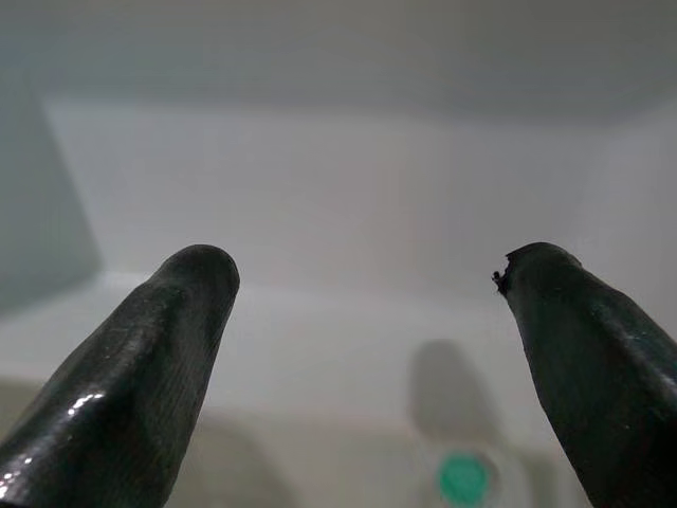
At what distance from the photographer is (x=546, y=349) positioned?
81 millimetres

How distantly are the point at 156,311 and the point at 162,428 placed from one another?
0.018 meters

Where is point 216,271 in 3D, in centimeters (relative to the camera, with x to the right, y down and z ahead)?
(-2.5, 0.4, 8.8)

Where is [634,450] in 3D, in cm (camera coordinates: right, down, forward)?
(4.3, 2.8, 6.0)

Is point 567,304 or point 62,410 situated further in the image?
point 567,304

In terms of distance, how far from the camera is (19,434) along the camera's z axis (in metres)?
0.053

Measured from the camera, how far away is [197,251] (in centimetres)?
9.3

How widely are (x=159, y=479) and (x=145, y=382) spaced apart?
0.060 ft

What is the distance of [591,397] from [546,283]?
0.90 inches

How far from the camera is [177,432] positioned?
6.8 cm

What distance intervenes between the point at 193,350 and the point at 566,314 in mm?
65

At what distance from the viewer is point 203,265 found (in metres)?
0.085

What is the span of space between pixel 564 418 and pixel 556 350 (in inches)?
0.47

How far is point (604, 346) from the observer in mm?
65

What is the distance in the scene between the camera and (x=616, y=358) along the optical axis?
0.204 ft

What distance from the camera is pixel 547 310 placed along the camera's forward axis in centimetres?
8.0

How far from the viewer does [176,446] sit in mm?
69

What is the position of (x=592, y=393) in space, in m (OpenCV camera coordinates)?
(0.041, 0.023, 0.067)
